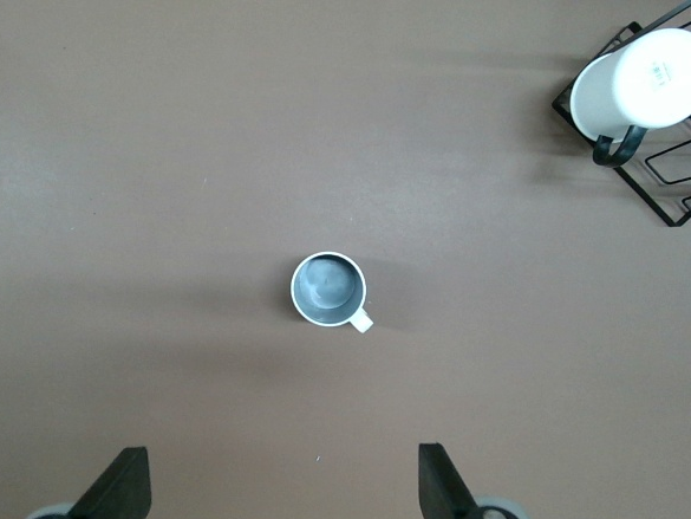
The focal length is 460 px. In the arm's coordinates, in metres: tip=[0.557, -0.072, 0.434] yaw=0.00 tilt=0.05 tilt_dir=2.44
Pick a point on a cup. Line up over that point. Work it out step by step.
Cup: at (327, 289)
Spot straight below the gripper: (316, 302)
Gap right in the image ≈ 0.015 m
Gap up in the image ≈ 0.017 m
Image right, in the arm's axes = (cos(yaw), sin(yaw)) = (cos(0.00), sin(0.00)) = (1.000, 0.000)
Image up, in the arm's axes = (-sin(yaw), cos(yaw)) = (0.000, 1.000)
Move = gap right * image right + gap up * image up = 0.015 * (1.000, 0.000) + 0.017 * (0.000, 1.000) = (0.015, 0.017) m
Target = tip + move = (0.557, -0.072) + (0.015, 0.017) = (0.572, -0.055) m
Distance to move = sqrt(0.015^2 + 0.017^2) = 0.023 m
Lined up before moving (within 0.02 m)? 0.023 >= 0.02, so no
